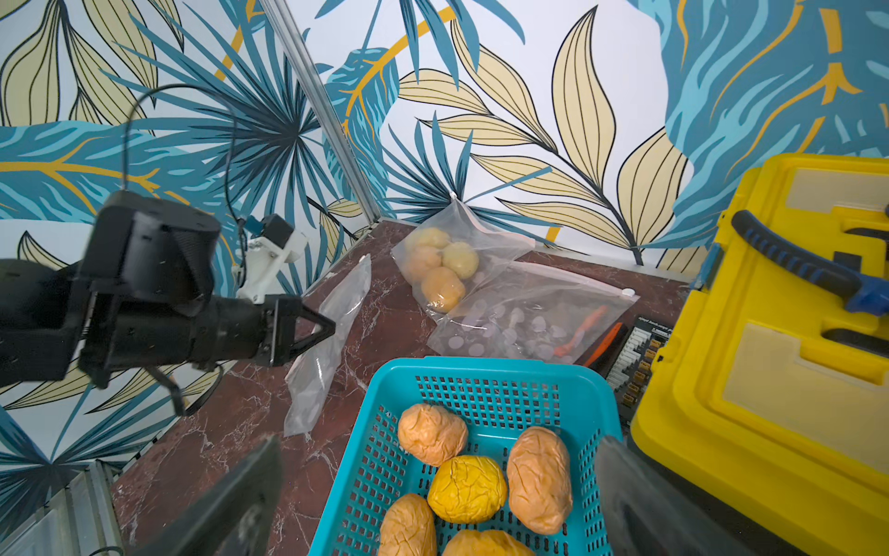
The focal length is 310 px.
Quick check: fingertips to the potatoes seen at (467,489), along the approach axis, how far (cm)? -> 13.3 centimeters
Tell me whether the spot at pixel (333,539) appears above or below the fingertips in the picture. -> below
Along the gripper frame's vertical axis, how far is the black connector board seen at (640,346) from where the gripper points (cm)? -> down 17.4 centimeters
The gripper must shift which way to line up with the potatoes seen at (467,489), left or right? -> right
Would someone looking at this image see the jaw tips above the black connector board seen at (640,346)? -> no
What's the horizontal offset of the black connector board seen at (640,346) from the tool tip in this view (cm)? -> right 26.4 centimeters
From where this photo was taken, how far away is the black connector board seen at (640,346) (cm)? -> 40.8 centimeters
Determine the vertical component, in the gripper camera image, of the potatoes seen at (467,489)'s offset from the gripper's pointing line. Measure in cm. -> down 24.1 centimeters
